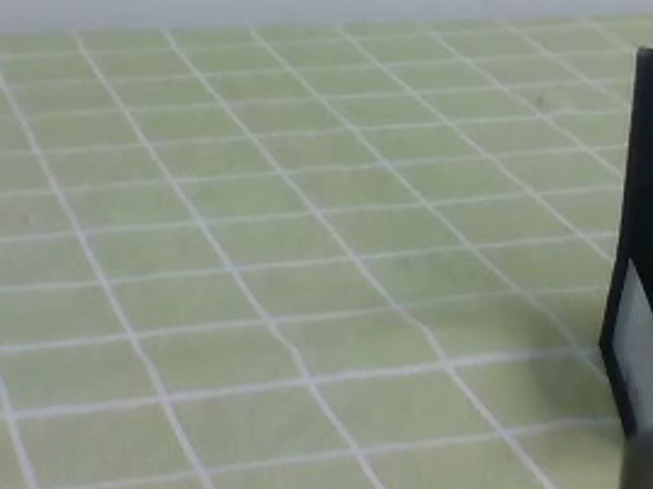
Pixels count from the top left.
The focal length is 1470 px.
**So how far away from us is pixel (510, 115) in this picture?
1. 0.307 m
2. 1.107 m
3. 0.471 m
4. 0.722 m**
4

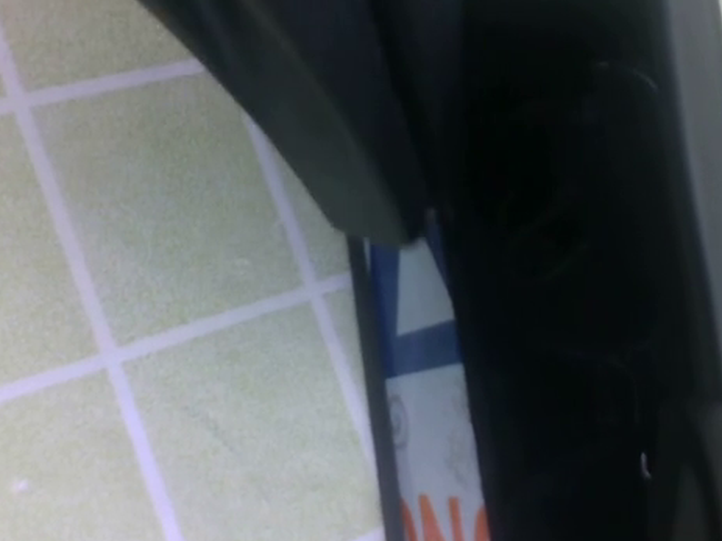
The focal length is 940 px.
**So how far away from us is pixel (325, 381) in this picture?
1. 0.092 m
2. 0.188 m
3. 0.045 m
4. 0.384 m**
2

